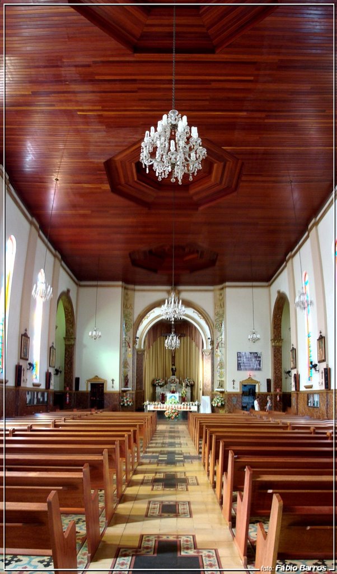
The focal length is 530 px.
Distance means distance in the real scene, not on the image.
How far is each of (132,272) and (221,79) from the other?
46.3 feet

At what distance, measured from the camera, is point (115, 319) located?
23969 mm

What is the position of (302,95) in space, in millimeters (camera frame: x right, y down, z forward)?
(2453, -3512, 9703)

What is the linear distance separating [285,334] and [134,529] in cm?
2017

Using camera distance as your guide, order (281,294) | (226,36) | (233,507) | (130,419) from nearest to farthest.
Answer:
(233,507) → (226,36) → (130,419) → (281,294)

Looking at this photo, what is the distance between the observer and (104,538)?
470 cm

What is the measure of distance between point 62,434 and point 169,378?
26.9 metres

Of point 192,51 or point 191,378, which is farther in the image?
point 191,378

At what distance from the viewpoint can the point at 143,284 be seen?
25328 mm

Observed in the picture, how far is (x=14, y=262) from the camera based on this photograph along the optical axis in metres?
14.4

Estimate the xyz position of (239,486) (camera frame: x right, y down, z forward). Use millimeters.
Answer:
(700, 1972, 5219)

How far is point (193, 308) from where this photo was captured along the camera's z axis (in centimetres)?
2538

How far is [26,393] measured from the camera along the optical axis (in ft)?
51.4

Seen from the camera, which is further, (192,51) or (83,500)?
(192,51)

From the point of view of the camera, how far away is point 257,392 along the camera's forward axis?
2289 centimetres

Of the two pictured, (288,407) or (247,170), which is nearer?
(247,170)

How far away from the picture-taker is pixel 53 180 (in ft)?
44.6

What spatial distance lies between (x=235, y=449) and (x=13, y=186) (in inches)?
408

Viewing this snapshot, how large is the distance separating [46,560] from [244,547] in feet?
5.07

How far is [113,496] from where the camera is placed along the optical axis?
6.70 meters

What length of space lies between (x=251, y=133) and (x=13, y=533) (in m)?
9.50

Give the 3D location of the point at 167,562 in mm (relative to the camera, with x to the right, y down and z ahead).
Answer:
(-6, 2075, 3984)

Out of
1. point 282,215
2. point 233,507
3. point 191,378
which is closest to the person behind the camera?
point 233,507
